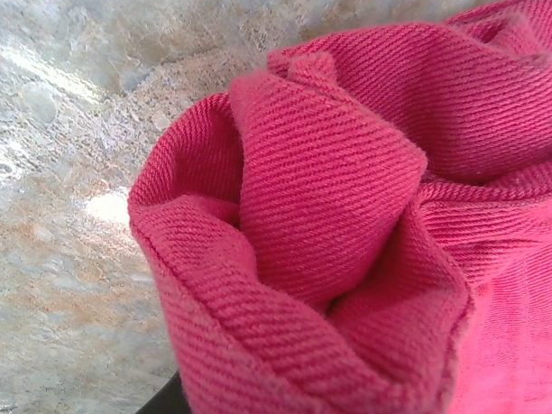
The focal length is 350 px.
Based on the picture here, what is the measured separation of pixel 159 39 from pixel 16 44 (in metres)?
0.033

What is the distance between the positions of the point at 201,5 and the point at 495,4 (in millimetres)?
78

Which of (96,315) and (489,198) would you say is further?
(96,315)

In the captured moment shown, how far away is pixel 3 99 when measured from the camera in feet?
0.293

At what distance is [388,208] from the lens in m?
0.071

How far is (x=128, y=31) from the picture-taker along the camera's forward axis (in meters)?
0.086

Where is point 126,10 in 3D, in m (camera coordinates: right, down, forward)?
(-0.036, -0.047, 0.084)

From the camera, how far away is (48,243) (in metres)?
0.114

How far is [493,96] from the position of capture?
0.267ft

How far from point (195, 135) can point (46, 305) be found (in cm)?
9.3

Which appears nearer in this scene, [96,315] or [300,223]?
[300,223]

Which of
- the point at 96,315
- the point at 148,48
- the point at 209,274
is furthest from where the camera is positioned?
the point at 96,315

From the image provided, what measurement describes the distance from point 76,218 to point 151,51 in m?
0.058

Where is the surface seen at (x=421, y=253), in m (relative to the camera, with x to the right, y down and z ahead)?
(0.029, 0.009, 0.071)

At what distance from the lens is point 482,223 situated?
0.256 ft

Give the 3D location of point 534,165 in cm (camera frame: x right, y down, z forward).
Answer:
(6.2, -1.0, 8.5)

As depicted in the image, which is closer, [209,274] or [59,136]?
[209,274]

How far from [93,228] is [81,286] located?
0.088 feet

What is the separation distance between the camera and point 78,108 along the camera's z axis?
94mm

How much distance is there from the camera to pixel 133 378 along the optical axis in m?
0.159

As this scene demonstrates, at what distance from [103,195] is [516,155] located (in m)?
0.114

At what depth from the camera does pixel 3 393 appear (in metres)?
0.149

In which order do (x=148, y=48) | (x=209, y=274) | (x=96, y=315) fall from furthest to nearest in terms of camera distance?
(x=96, y=315) > (x=148, y=48) > (x=209, y=274)
